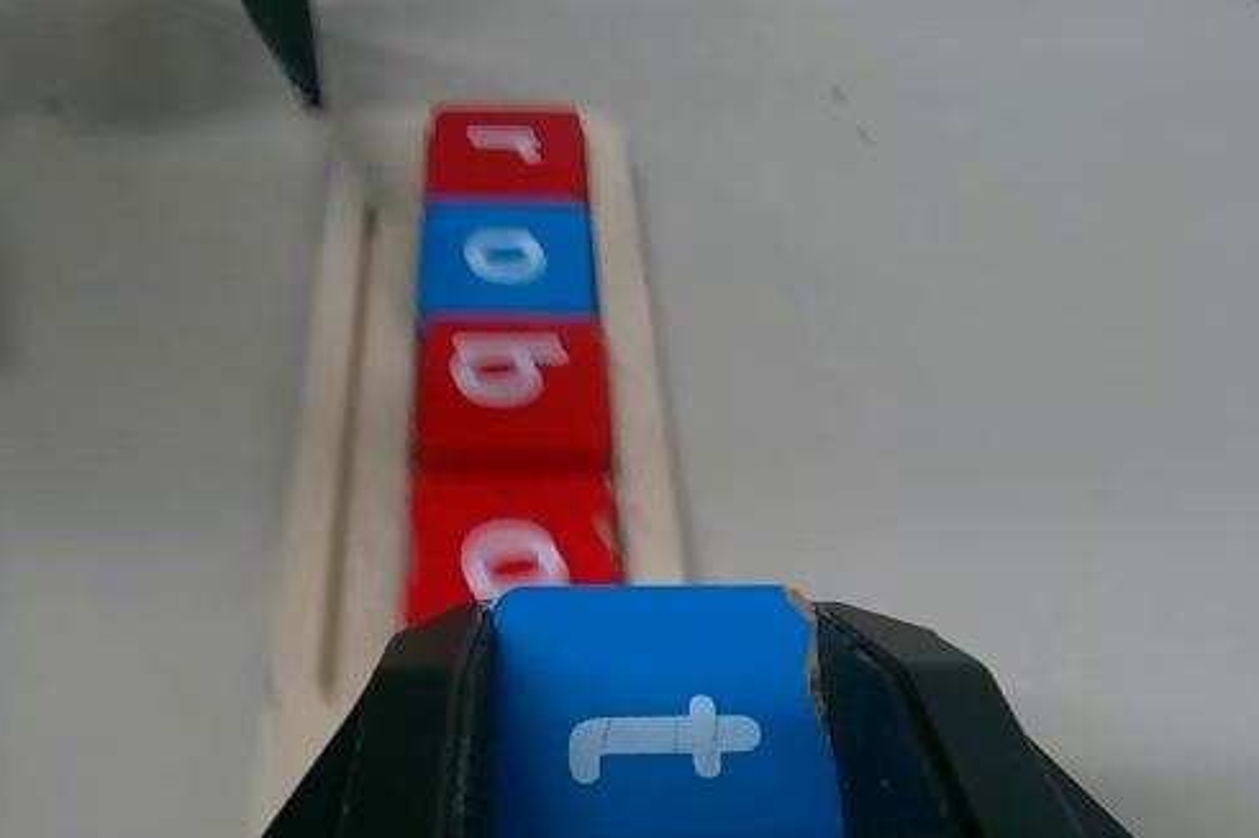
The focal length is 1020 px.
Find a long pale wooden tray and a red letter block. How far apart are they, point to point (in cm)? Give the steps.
Long pale wooden tray: at (350, 490), depth ≈ 16.2 cm
Red letter block: at (493, 531), depth ≈ 14.9 cm
Difference across the image ≈ 2.5 cm
Depth difference = 16.2 - 14.9 = 1.3 cm
Distance = sqrt(difference across the image^2 + depth difference^2) = sqrt(2.5^2 + 1.3^2) = 2.8 cm
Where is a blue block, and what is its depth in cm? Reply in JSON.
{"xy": [691, 818], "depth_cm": 8.4}
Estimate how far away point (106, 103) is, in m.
0.221
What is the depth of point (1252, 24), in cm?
25.7
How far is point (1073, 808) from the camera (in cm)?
6.6
